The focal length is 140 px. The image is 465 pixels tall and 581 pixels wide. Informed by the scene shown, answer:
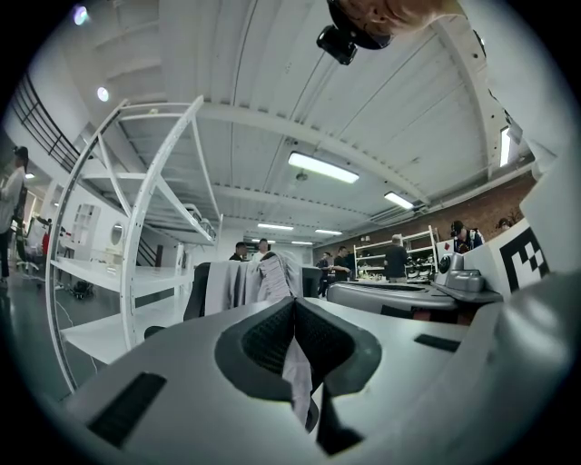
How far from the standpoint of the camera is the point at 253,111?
1.30m

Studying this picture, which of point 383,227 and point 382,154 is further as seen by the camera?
point 383,227

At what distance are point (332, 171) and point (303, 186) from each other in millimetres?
1130

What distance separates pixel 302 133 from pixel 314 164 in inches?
17.75

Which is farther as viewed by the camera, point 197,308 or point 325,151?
point 325,151

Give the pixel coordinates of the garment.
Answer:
[244,281]

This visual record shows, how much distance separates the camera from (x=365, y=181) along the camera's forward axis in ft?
8.71

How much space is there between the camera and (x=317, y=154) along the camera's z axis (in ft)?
6.78

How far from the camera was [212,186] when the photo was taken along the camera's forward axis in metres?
2.81

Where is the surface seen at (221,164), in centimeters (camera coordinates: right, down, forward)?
(-131.0, -124.0, 224.2)

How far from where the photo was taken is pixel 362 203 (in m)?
3.66

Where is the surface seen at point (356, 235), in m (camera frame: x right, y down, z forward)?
(2.528, 0.177, 5.107)

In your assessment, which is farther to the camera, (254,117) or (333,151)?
(333,151)

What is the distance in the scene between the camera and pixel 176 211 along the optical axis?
68.1cm

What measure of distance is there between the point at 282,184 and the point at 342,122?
176.7cm

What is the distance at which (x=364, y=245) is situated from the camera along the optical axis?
4.78 meters

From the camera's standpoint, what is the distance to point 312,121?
1.49m

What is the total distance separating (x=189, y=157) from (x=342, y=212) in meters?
4.02
